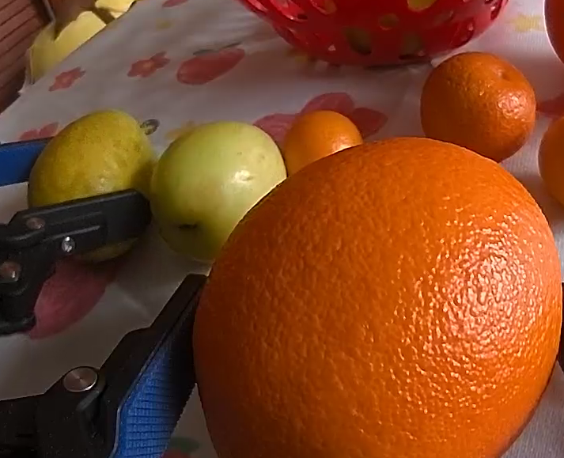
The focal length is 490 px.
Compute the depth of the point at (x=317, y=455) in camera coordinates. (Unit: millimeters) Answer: Roughly 76 mm
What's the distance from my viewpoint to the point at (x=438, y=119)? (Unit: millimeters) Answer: Roughly 171 mm
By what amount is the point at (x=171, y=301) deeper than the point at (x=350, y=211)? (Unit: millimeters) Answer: Roughly 24 mm
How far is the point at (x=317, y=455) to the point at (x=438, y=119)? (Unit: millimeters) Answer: Roughly 134 mm
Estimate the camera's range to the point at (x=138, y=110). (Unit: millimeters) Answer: Roughly 295 mm
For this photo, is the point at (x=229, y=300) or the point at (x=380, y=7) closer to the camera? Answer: The point at (x=229, y=300)
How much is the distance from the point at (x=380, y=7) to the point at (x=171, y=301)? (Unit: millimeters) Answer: Roughly 154 mm
